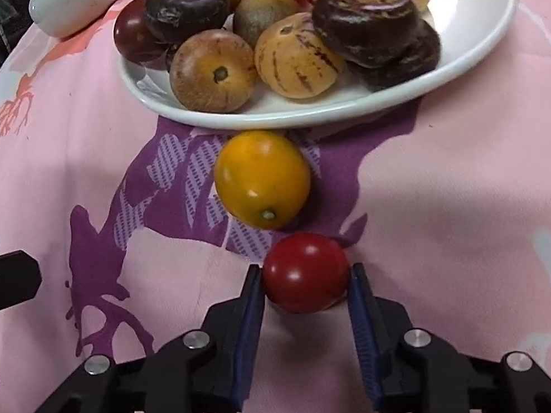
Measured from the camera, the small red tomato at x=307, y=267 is 4.3 in away.
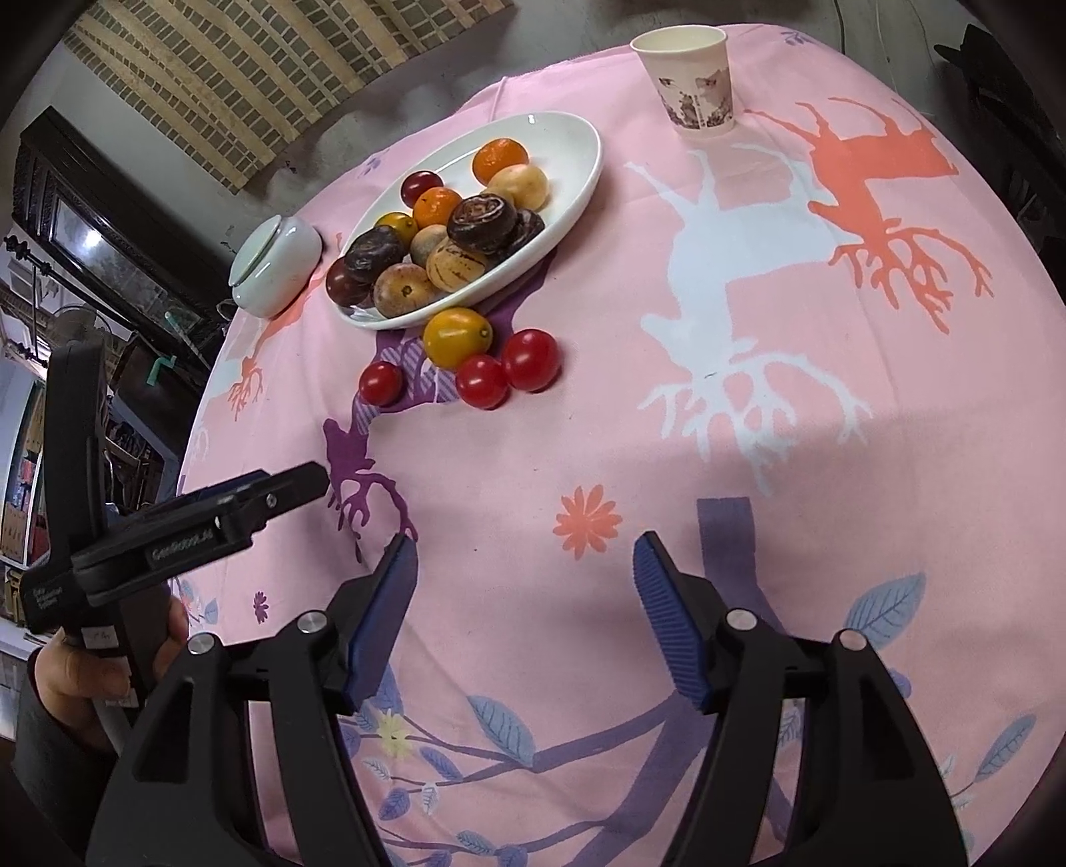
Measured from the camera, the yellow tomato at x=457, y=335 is 8.7 in away.
